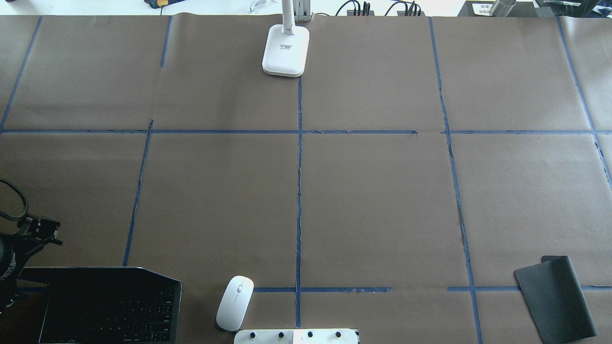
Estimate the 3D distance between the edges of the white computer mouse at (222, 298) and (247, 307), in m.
0.058
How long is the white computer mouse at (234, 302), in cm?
11.6
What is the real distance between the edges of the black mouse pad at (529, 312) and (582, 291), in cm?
12.6
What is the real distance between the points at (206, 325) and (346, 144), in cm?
54.6
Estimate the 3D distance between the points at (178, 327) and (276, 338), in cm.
21.2
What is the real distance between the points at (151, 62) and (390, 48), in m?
0.703
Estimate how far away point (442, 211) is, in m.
0.821
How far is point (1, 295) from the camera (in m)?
0.469
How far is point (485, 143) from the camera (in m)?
0.890
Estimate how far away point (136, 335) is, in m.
0.708
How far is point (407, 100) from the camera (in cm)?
93.4
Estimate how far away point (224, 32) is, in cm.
101.9
